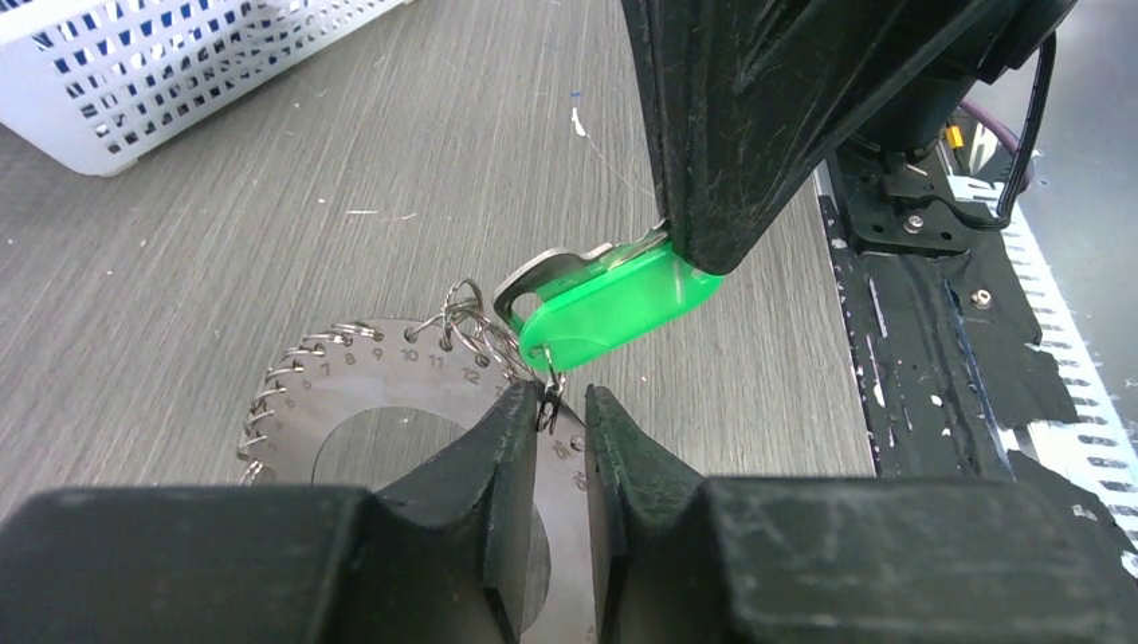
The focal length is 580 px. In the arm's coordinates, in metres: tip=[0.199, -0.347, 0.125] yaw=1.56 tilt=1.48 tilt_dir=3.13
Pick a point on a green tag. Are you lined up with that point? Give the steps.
Green tag: at (642, 294)
Going straight down, the gripper lands at: (559, 395)
Gap right in the picture ≈ 0.016 m
Gap up in the picture ≈ 0.001 m
Picture right, in the arm's axes = (cos(yaw), sin(yaw)) = (cos(1.56), sin(1.56)) = (0.011, 1.000)
Picture up, in the arm's axes = (-sin(yaw), cos(yaw)) = (-1.000, 0.011)
Move = gap right × picture right + gap up × picture up = 0.016 × (0.011, 1.000) + 0.001 × (-1.000, 0.011) = (-0.001, 0.016) m
New position = tip + move = (0.199, -0.347) + (-0.001, 0.016) = (0.198, -0.331) m
Length of the move = √((-0.001)² + 0.016²) = 0.016 m
Lined up (within 0.02 m)? 0.016 < 0.02, so yes
